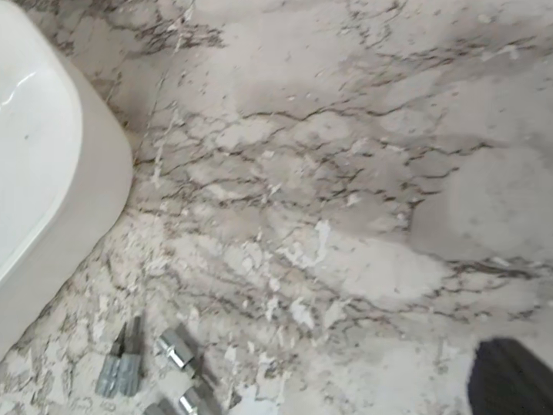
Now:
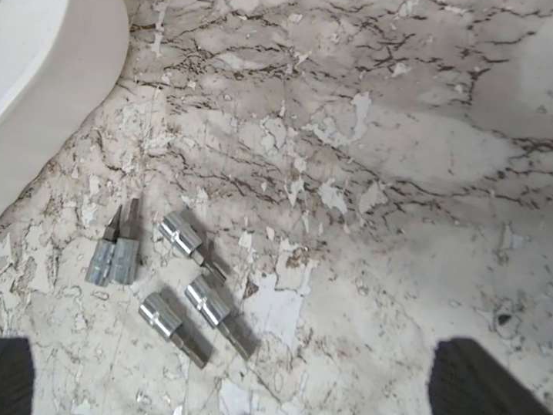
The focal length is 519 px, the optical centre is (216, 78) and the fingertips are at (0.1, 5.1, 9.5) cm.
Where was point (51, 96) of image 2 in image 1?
[71, 223]
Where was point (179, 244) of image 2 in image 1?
[174, 358]
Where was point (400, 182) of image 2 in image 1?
[356, 300]
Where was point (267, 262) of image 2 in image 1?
[249, 374]
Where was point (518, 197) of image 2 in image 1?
[452, 313]
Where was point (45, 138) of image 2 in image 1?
[64, 261]
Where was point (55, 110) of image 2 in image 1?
[73, 236]
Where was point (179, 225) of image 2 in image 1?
[174, 340]
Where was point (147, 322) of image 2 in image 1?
out of view
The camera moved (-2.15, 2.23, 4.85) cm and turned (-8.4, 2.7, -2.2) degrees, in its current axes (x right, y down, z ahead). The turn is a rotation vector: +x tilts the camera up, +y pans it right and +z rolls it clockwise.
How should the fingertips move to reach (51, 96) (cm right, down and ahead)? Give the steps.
Same point in image 1: (71, 223)
Lens distortion: small, but non-square pixels can throw off triangulation
Depth ≈ 21.5 cm
Right of the camera = (x − centre x) × depth ÷ focal length = (51 − 216) × 21.5 ÷ 519 = -6.8 cm
Down from the camera = (y − centre y) × depth ÷ focal length = (96 − 78) × 21.5 ÷ 519 = 0.7 cm
From the fingertips = (right, down, depth) − fingertips = (-6.8, 0.7, 21.5) − (0.1, 5.1, 9.5) = (-6.9, -4.4, 12.0) cm
Between the fingers? no
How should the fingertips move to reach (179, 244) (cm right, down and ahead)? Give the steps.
Same point in image 1: (174, 358)
Lens distortion: small
Without the rotation = (174, 358) rotated by (8.4, -2.7, 2.2) degrees = (144, 265)
Parallax in x = 144 − 179 = -35 px
Pixels from centre = 144 − 216 = -72 px
Depth = (focal length × move right − pixels from centre × move ahead) ÷ parallax = (519 × (-2.15) − (-72) × 4.85) ÷ (-35) = (-1115.85 − (-349.2)) ÷ (-35) = -766.65 ÷ (-35) = 21.9 cm
Right of the camera ≈ -1.6 cm
Down from the camera ≈ 6.6 cm
From the fingertips = (right, down, depth) − fingertips = (-1.6, 6.6, 21.9) − (0.1, 5.1, 9.5) = (-1.7, 1.5, 12.4) cm
Between the fingers? no
